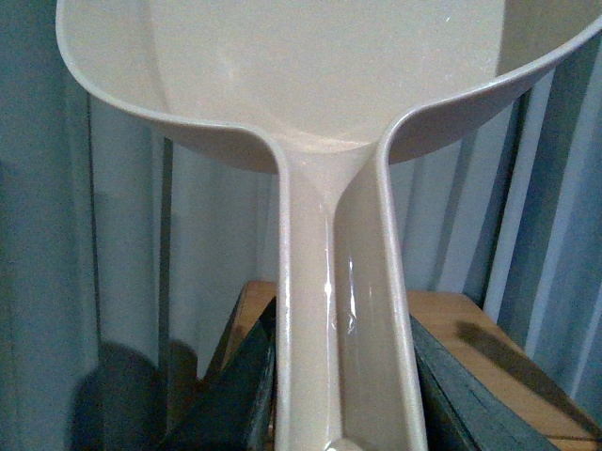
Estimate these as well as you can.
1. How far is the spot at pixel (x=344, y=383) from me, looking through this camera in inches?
3.5 inches
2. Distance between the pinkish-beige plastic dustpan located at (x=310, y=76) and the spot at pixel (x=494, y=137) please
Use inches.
26.7 inches
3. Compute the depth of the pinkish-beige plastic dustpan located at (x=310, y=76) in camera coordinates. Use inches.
7.1 inches
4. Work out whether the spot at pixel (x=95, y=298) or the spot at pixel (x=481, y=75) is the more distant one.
the spot at pixel (x=95, y=298)
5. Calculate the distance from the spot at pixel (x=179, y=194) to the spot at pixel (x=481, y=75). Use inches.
21.8 inches
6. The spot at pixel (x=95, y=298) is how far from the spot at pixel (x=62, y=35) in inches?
27.3 inches
